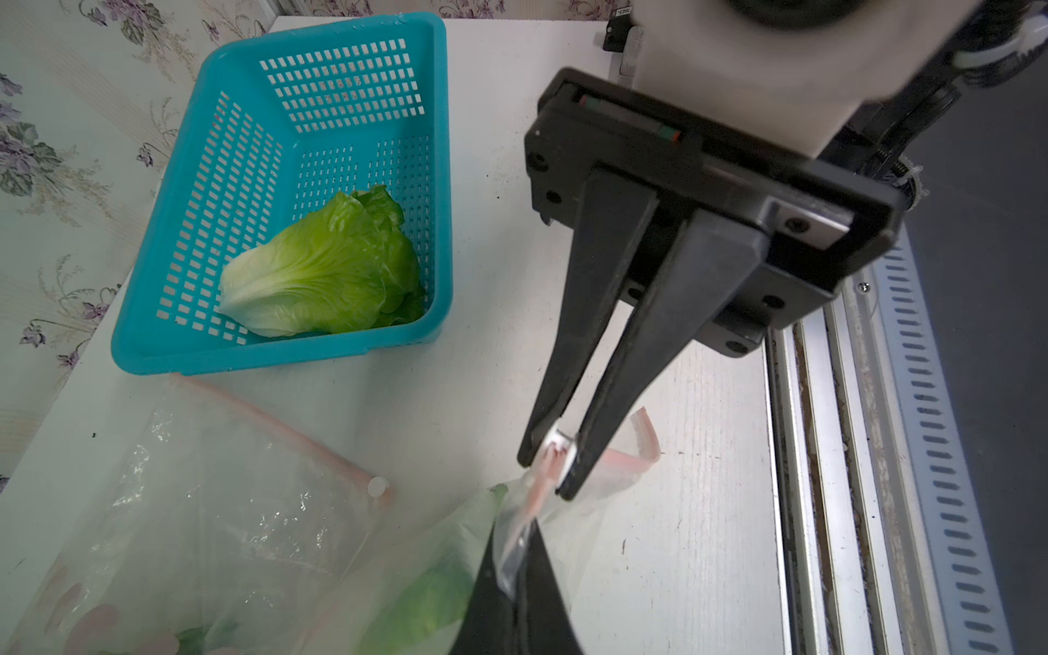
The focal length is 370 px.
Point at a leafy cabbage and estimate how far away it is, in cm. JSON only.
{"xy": [333, 278], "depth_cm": 30.6}
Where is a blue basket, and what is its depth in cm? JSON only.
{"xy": [318, 107], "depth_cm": 45.1}
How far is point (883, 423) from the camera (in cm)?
31.3
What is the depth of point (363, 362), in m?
0.370
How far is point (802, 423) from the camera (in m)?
0.321
